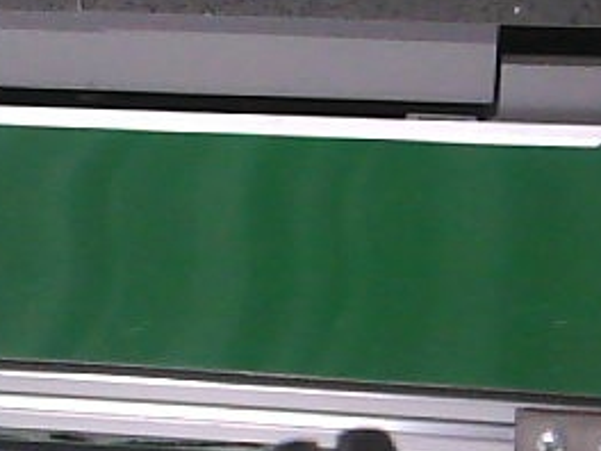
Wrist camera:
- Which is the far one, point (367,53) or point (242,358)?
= point (367,53)
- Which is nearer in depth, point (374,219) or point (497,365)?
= point (497,365)
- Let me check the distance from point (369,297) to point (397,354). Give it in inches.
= 1.1
